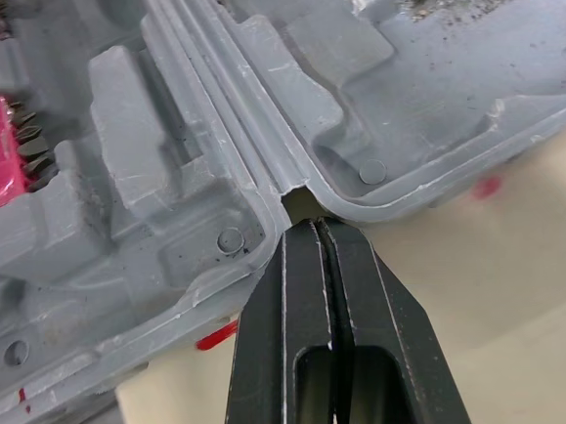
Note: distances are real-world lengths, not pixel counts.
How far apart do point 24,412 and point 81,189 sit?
0.064 m

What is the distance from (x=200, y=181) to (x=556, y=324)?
0.104 meters

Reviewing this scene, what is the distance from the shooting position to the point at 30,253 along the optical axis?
114 mm

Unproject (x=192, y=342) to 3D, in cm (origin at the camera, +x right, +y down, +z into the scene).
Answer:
(-2.4, 3.4, 10.0)

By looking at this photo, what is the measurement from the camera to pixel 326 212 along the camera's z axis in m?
0.100

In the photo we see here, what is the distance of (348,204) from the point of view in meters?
0.097

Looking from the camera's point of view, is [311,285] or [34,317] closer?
[311,285]

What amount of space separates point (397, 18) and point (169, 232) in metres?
0.104

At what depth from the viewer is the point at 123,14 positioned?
158 millimetres

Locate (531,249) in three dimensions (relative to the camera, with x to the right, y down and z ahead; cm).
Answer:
(6.7, 1.0, 10.3)

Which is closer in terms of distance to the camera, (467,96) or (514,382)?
(514,382)

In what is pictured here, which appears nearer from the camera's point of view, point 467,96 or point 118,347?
point 118,347

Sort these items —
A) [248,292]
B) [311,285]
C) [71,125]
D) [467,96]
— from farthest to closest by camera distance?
[71,125] > [467,96] > [248,292] > [311,285]

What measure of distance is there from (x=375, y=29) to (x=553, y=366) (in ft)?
0.366

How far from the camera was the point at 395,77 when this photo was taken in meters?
0.122

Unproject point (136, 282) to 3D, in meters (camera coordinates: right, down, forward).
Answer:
(-0.044, 0.021, 0.115)

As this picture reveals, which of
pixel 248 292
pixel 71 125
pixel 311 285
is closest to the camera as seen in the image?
pixel 311 285

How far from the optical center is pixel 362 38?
129 millimetres

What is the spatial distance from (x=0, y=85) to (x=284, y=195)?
0.395 ft

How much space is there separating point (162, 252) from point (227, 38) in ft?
0.240

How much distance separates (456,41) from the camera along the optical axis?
123 mm

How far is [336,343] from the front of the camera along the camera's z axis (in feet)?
0.199

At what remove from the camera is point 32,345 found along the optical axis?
11.6cm
